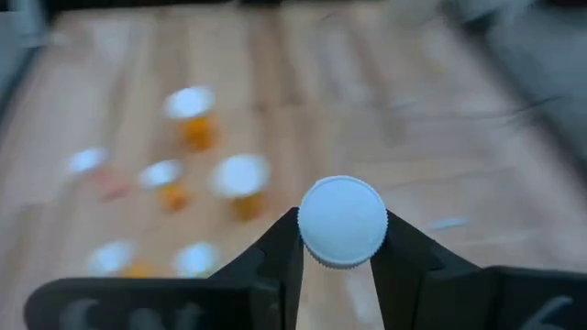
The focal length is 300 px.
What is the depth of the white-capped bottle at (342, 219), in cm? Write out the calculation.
Physical span ~ 2.5 cm
Opposite edges: (310, 252), (373, 189)
Apparent span = sqrt((373 - 310)**2 + (252 - 189)**2) = 89 px
Distance from the camera = focal length * physical span / apparent span = 300 * 2.5 / 89 = 8.4 cm
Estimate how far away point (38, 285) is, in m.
0.274
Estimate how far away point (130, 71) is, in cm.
44.4
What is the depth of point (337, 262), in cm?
7.8
